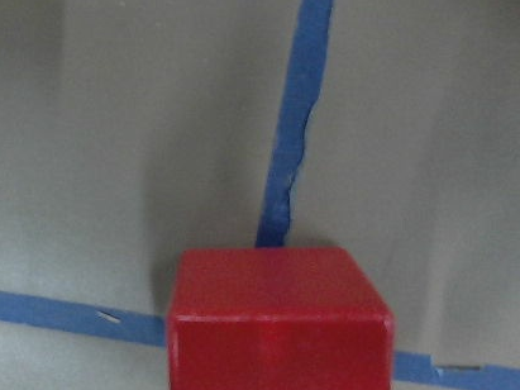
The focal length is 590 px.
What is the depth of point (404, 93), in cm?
16.0
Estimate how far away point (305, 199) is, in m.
0.167
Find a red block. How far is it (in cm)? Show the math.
Pixel: (281, 331)
Endpoints: (171, 377), (390, 377)
Span in pixels = 390 − 171 = 219 px
Real span ≈ 4.7 cm
Depth = focal length × real span ÷ span in pixels = 590 × 4.7 ÷ 219 = 12.7 cm
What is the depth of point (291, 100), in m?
0.161
